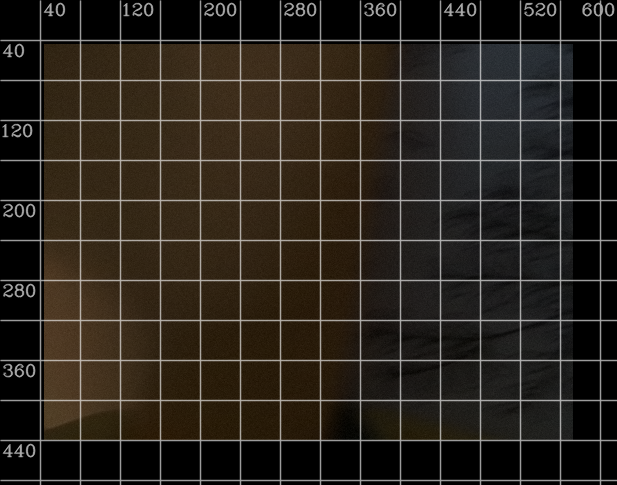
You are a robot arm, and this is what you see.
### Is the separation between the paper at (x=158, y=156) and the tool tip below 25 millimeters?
No.

